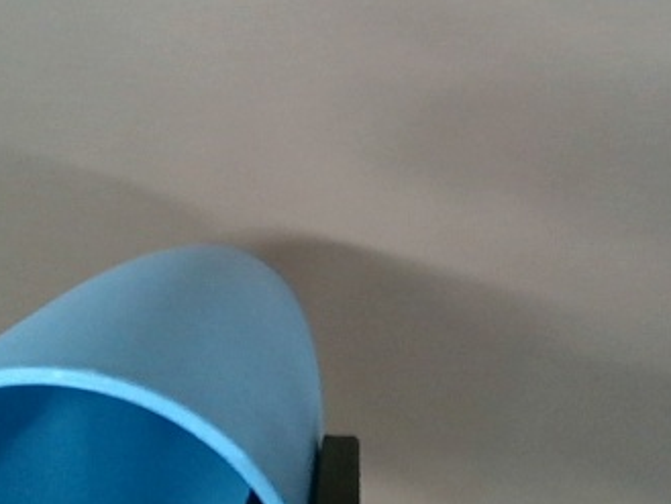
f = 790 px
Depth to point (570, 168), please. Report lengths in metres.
Looks like 0.23 m.
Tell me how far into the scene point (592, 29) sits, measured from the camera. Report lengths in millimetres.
I'd say 214 mm.
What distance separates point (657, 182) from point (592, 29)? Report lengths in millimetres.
Around 49 mm, point to point.
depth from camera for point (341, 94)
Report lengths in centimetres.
It's 23 cm away.
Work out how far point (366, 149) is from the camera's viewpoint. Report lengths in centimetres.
Point (366, 149) sits about 24 cm away.
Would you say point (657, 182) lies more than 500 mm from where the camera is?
No.
